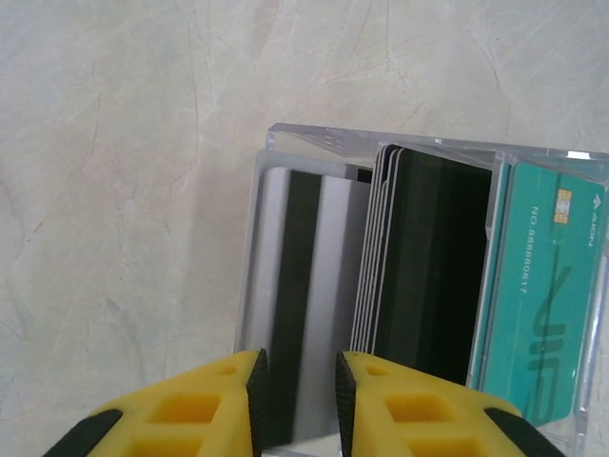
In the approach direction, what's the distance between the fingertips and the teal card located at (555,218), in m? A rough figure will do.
0.04 meters from the fingertips.

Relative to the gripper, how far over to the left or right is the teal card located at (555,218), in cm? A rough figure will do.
For the teal card located at (555,218): 8 centimeters right.

